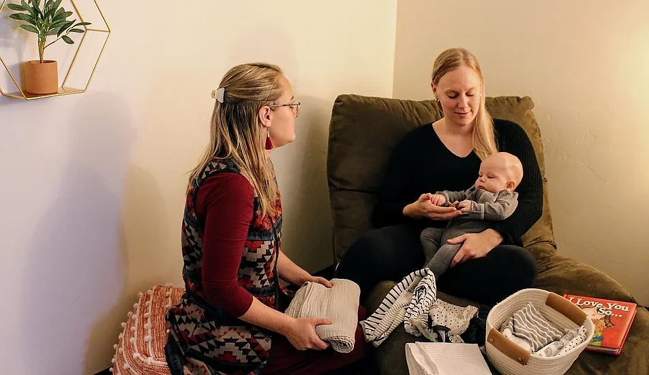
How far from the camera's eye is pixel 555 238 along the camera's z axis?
2.51 meters

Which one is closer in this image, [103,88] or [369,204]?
[103,88]

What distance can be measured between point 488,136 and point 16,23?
1389 millimetres

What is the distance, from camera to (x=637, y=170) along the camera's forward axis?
230cm

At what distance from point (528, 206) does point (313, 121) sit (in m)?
0.90

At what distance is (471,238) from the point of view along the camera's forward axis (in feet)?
5.82

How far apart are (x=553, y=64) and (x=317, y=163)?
1011 mm

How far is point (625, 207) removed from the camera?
235cm

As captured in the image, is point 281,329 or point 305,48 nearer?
point 281,329

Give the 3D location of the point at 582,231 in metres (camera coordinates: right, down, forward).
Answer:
(1.05, 0.18, 2.45)

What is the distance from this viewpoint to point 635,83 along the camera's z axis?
224 centimetres

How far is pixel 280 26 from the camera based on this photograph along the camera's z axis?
2.13 metres

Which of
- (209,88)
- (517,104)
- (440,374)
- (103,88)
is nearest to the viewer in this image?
(440,374)

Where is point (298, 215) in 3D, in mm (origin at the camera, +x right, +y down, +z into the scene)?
(-106, 112, 2451)

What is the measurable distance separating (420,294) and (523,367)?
367mm

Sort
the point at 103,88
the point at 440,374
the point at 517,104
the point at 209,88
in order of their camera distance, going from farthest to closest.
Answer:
the point at 517,104
the point at 209,88
the point at 103,88
the point at 440,374

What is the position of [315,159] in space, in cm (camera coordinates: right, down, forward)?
(-4, -11, 246)

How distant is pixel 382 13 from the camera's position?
261cm

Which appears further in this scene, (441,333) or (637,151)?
(637,151)

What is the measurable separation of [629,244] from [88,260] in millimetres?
1981

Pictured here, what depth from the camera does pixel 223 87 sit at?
4.85 feet

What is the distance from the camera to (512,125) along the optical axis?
6.70 feet

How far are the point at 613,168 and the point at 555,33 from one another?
564mm
